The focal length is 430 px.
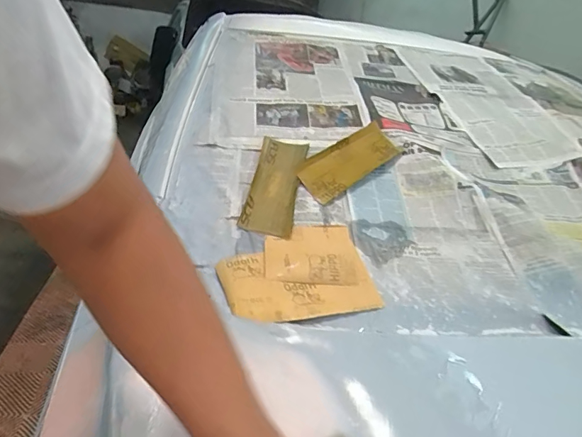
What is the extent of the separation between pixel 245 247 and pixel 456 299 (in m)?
0.335

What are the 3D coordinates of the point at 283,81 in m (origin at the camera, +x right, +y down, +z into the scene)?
(-0.017, -0.314, 0.994)

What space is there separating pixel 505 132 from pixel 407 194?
35.7 centimetres

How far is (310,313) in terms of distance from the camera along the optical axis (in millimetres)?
603

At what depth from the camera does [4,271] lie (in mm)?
2339

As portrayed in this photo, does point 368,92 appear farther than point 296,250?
Yes

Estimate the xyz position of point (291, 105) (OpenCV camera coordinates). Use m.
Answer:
(0.001, -0.243, 0.930)

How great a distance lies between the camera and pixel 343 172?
2.653 feet

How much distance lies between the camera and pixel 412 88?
108.3 centimetres

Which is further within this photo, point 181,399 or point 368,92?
point 368,92

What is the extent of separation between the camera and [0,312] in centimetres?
203.4

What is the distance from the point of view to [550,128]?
1.091m

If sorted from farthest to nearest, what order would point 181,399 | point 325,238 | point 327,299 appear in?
point 325,238 → point 327,299 → point 181,399

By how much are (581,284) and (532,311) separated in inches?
4.15

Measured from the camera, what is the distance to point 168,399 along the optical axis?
1.066 feet

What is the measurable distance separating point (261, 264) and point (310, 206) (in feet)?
0.498

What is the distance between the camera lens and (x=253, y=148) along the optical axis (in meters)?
0.831

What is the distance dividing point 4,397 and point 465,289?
1.690 m

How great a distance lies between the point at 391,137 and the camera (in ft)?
2.872

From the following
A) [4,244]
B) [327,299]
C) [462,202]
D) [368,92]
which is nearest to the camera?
[327,299]

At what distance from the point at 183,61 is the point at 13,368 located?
1.385 metres

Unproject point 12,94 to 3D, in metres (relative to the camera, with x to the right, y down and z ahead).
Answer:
(-0.150, -0.067, 0.228)

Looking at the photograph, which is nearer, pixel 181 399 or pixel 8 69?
pixel 8 69
